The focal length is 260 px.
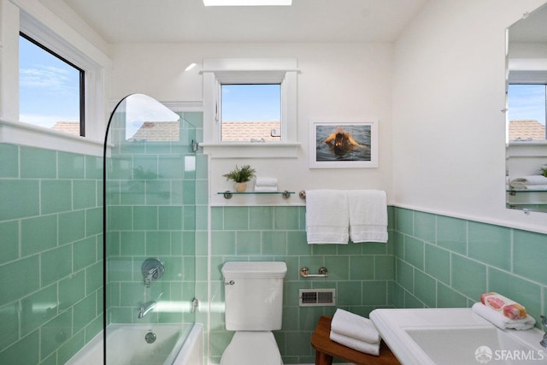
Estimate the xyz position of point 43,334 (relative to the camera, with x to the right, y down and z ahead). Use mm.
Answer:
(-1147, 757, 1271)

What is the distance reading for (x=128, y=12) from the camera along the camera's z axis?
1552mm

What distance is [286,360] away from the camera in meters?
1.86

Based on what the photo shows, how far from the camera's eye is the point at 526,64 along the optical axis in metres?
0.92

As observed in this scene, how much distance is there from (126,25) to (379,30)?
1.69 metres

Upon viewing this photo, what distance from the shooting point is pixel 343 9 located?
1535 mm

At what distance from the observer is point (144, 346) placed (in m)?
1.16

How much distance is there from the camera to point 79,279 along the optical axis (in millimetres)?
1513

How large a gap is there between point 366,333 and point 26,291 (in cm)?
172

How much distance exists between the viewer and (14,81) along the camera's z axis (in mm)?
1180

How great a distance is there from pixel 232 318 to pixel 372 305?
1.02m

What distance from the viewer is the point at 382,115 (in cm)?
191

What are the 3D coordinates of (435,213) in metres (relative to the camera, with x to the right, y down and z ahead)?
(0.90, 0.17, 1.41)

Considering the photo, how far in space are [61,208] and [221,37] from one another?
1.48 meters

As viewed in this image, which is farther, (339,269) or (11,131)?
(339,269)

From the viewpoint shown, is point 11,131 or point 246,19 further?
point 246,19

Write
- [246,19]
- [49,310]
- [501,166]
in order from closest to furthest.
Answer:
[501,166] → [49,310] → [246,19]

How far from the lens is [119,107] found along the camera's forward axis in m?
1.01

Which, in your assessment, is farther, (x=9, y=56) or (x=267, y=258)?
(x=267, y=258)

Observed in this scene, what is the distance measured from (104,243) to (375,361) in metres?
1.44

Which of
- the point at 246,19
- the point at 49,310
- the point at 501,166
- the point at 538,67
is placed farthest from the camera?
the point at 246,19

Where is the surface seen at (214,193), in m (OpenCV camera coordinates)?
(-0.44, 0.08, 1.89)

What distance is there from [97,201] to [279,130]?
1.34 metres
